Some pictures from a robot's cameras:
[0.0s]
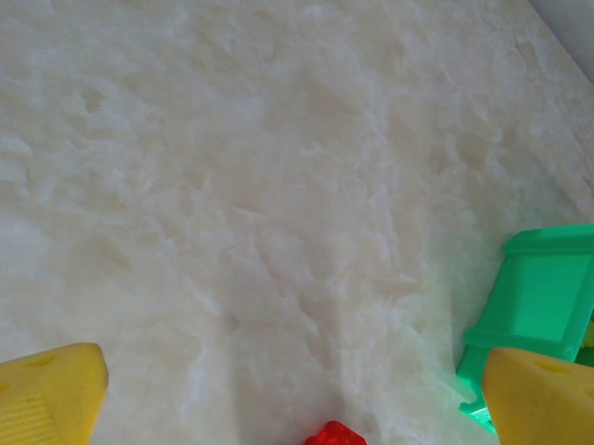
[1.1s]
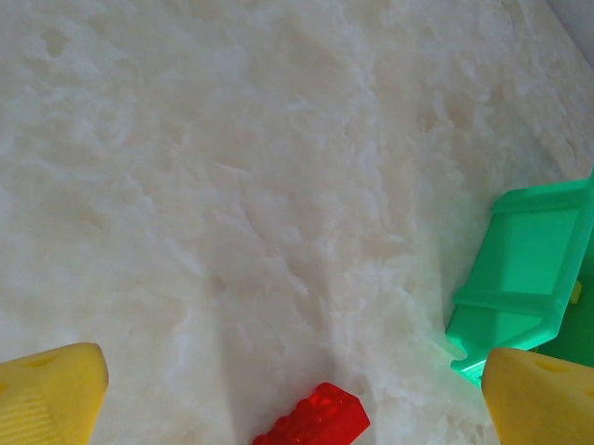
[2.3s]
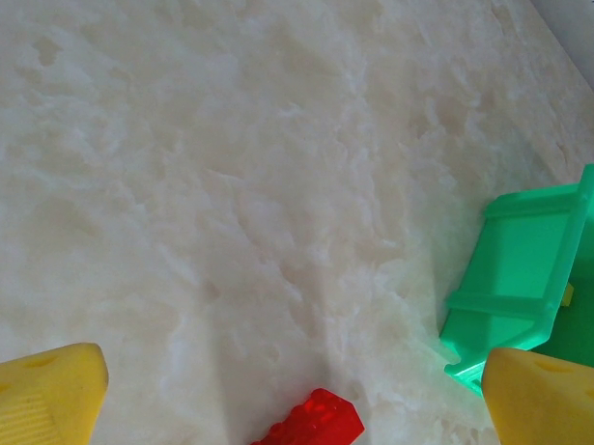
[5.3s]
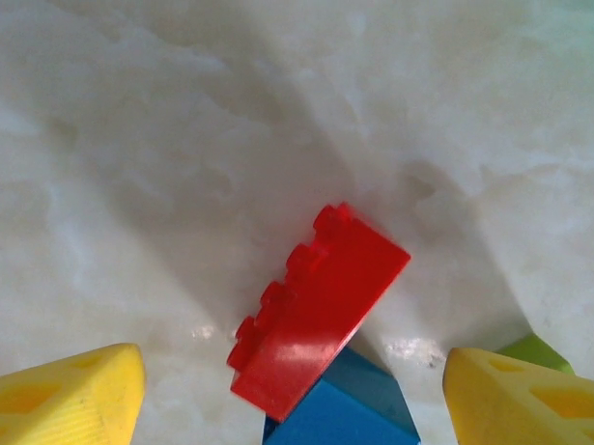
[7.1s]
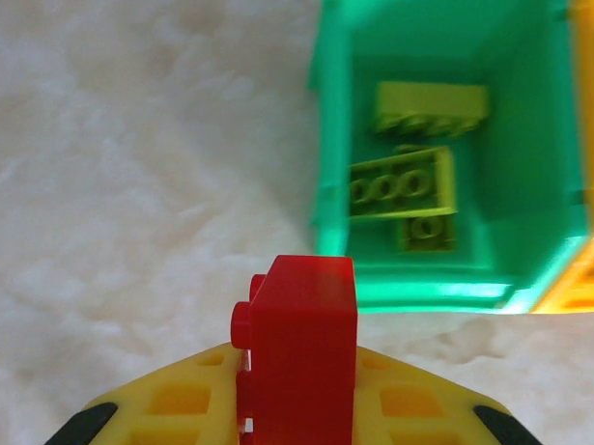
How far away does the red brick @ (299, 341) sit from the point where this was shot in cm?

6.5 cm

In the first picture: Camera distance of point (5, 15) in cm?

19.3 cm

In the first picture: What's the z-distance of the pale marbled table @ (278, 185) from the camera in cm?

25.0 cm

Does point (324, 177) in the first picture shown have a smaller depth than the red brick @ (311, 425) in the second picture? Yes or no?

No

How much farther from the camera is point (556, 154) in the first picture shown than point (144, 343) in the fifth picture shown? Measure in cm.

16.6 cm

